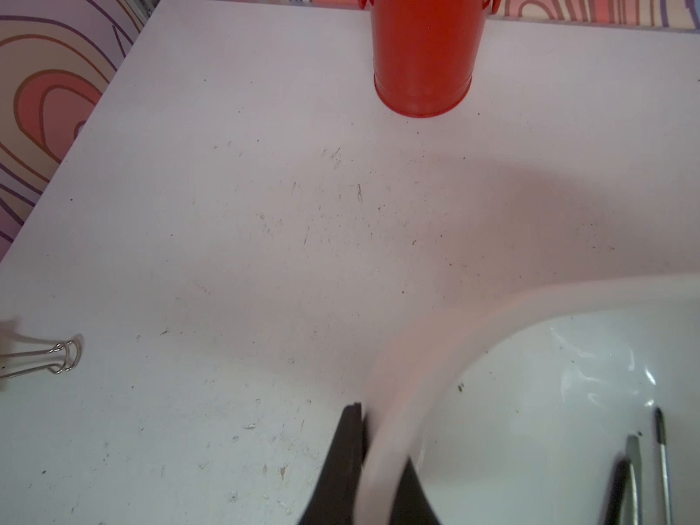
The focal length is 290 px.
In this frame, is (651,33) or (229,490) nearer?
(229,490)

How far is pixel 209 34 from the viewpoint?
1.114 ft

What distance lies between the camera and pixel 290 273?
0.237 m

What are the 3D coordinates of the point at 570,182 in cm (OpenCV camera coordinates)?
(17.7, -6.0, 22.5)

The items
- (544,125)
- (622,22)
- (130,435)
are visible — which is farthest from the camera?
(622,22)

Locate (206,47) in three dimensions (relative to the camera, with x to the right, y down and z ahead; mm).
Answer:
(-160, -226, 334)

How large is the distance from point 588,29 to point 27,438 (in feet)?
1.883

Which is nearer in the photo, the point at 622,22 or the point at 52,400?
the point at 52,400

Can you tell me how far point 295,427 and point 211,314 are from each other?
10.4cm

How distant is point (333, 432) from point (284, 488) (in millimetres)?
44

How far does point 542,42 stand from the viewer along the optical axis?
27.1cm

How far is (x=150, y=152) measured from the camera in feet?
0.975

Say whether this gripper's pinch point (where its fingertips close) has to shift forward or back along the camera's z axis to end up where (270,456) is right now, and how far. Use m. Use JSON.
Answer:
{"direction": "forward", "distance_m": 0.104}

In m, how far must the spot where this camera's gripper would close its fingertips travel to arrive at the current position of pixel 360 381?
0.112

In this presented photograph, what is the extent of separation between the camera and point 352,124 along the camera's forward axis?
0.273m

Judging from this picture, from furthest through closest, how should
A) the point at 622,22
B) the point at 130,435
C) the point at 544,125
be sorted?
1. the point at 622,22
2. the point at 544,125
3. the point at 130,435

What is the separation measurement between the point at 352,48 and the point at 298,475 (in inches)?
14.06

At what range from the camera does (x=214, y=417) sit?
8.37 inches

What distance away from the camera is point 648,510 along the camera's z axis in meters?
0.141

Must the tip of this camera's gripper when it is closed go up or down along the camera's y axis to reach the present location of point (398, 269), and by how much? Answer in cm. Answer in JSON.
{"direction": "up", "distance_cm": 4.4}

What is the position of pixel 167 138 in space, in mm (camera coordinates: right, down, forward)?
(-180, -116, 300)

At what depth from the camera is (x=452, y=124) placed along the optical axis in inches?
10.13

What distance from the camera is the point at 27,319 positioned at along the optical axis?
0.258m

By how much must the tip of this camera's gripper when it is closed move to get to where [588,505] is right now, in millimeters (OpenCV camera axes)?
(117, 67, 49)

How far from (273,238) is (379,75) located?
0.542ft

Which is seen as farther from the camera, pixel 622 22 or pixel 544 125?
pixel 622 22

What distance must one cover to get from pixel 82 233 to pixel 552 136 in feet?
1.390
